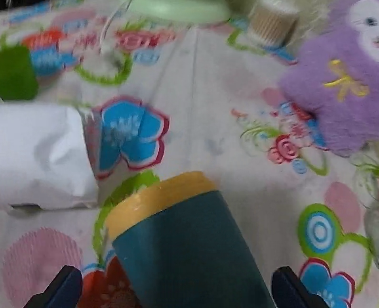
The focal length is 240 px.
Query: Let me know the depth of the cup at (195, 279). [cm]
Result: Its depth is about 9.6 centimetres.
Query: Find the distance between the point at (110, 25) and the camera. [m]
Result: I'd estimate 0.273 metres.
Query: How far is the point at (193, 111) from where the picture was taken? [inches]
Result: 8.5 inches from the camera.
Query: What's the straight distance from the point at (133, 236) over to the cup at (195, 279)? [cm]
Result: Around 3.4 centimetres.
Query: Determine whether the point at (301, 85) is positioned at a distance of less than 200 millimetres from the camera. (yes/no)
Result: No
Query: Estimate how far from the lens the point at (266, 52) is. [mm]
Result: Roughly 311 millimetres.
